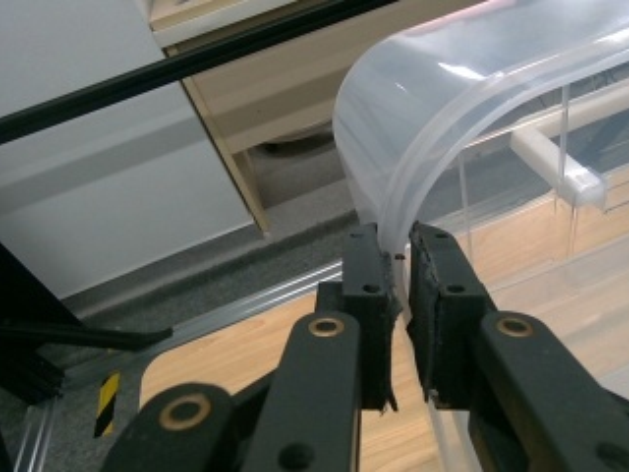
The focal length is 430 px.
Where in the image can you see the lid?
(447, 109)

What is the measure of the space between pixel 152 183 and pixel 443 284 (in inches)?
53.29

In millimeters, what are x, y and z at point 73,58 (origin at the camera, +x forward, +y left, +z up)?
(1115, 597, 444)

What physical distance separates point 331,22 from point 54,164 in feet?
2.815

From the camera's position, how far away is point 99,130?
1.206 meters

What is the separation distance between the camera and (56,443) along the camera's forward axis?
1162mm

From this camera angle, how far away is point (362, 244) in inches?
4.10

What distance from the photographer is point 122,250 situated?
4.712ft

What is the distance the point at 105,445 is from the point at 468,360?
4.171ft

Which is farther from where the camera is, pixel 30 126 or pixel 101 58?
pixel 101 58

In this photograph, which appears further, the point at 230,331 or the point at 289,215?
the point at 289,215

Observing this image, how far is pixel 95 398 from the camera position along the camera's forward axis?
48.46 inches

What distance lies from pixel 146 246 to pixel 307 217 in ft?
1.778

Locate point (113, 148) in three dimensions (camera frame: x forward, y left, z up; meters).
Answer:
(1.241, 0.558, 0.244)

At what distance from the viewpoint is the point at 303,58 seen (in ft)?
4.071

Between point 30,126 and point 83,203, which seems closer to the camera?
point 30,126

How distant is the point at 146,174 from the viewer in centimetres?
130.2

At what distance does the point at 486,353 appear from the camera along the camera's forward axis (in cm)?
6.9
